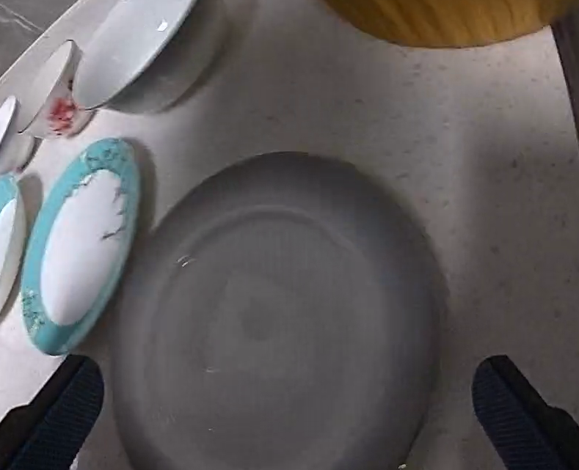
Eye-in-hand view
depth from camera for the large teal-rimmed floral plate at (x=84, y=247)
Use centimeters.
The large teal-rimmed floral plate at (x=84, y=247) sits about 34.2 cm away.
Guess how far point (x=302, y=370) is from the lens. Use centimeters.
Maybe 19.6 cm.
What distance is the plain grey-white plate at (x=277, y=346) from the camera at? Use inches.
Roughly 8.2 in.
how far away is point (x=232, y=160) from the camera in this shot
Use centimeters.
26.9 cm.
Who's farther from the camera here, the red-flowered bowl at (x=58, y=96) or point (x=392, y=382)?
The red-flowered bowl at (x=58, y=96) is further away.
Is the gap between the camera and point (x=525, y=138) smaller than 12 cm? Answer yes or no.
no
